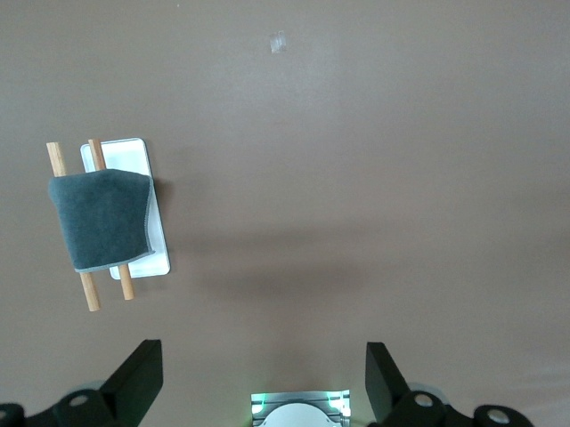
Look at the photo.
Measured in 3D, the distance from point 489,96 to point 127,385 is 64.2 cm.
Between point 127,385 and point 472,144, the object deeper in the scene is point 472,144.
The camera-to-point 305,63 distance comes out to 55.1 cm.
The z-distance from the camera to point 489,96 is 56.2 cm.
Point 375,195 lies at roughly 59.8 cm from the camera.
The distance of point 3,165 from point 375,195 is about 64.2 cm.
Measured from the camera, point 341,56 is 54.9 cm away.
